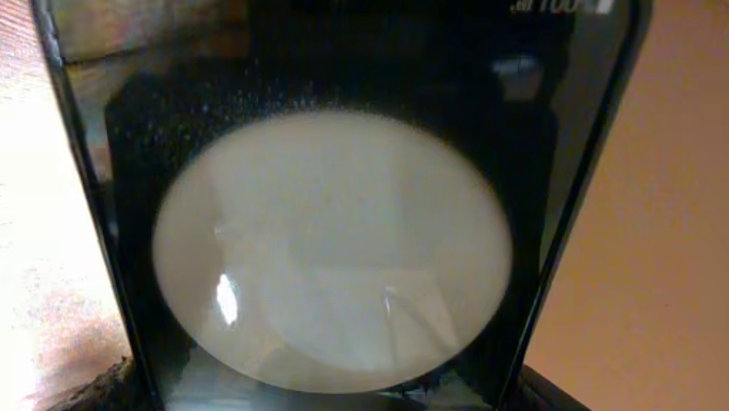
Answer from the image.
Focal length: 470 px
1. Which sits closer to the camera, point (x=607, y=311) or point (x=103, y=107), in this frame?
Point (x=103, y=107) is closer.
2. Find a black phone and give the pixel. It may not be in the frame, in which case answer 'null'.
(x=334, y=237)
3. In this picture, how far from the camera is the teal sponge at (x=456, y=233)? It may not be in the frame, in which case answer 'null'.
null
